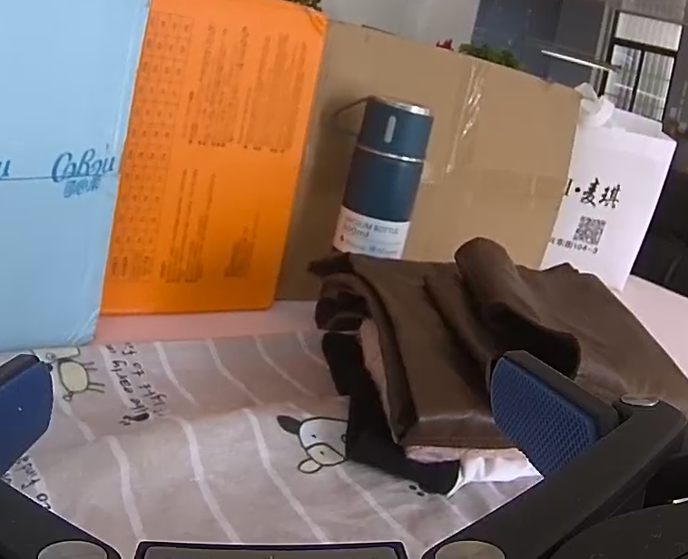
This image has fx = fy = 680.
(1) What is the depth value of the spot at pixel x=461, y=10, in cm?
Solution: 605.4 centimetres
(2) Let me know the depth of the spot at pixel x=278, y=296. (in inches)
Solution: 25.9 inches
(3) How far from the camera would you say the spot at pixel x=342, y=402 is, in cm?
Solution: 46.8 centimetres
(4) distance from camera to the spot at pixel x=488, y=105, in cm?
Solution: 73.2 centimetres
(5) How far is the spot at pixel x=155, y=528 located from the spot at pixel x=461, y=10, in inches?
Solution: 253.9 inches
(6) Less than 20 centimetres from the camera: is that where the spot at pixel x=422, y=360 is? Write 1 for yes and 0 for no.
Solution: 0
